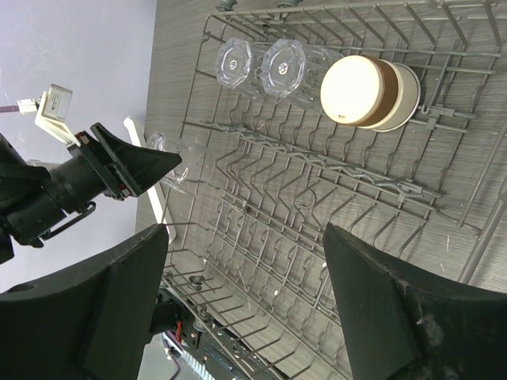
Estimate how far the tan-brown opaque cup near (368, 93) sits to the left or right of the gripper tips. 112 millimeters to the right
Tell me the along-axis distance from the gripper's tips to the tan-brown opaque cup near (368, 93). roughly 172 millimeters
